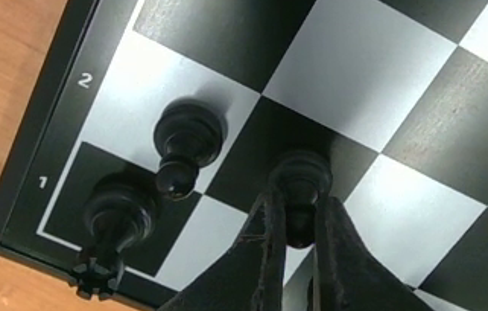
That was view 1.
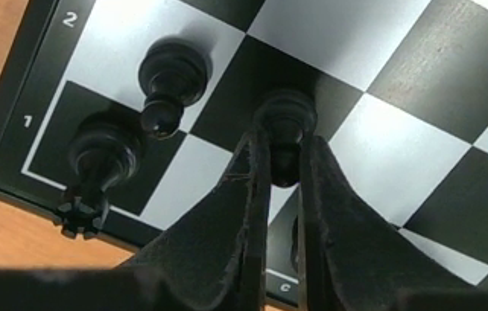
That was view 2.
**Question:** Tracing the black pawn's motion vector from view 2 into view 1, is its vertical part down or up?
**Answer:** down

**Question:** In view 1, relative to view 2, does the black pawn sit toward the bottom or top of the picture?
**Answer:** bottom

